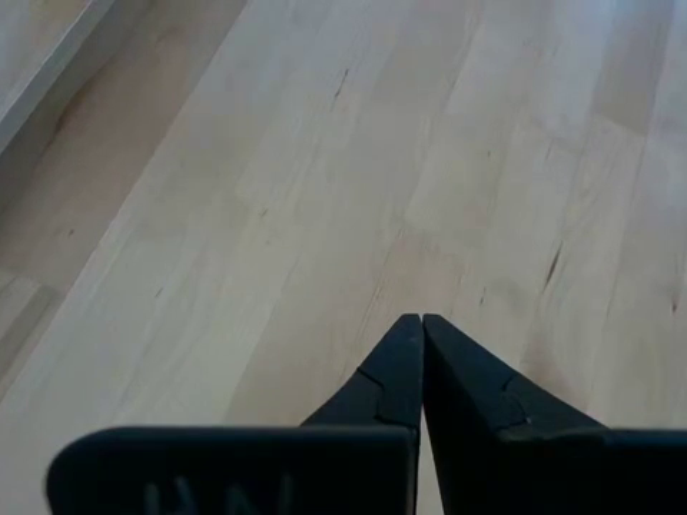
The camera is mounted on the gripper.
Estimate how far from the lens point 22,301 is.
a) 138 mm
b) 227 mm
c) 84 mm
b
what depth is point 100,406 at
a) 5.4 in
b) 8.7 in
b
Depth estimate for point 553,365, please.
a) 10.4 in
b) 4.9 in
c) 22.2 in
a
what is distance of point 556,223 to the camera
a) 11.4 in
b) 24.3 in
a
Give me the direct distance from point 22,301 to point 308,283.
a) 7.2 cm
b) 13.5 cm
b
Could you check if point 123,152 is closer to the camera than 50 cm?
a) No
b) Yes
b
